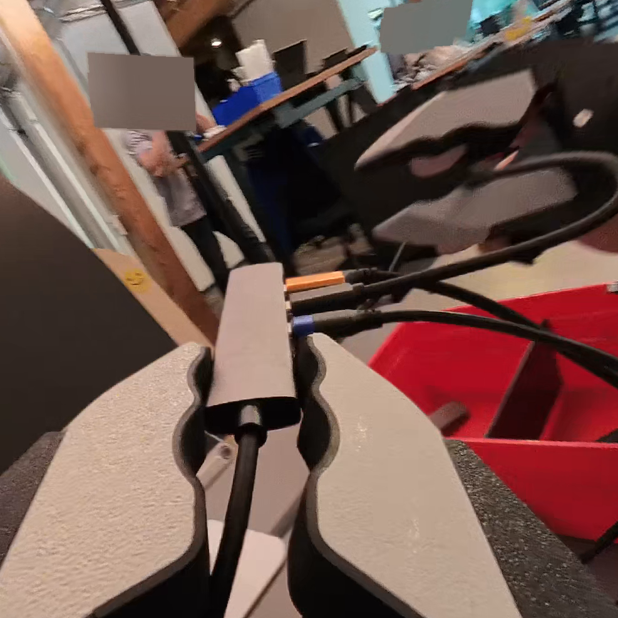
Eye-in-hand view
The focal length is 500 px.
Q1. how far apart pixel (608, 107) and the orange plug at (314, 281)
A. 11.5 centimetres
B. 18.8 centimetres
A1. B

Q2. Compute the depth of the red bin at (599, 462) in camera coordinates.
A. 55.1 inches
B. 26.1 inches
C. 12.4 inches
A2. C

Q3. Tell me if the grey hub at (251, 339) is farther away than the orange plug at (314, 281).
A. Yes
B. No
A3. B

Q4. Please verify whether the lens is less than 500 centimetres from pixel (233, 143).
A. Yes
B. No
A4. A

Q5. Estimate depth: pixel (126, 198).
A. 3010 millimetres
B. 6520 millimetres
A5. A

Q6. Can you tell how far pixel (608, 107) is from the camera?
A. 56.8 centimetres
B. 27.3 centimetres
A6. B

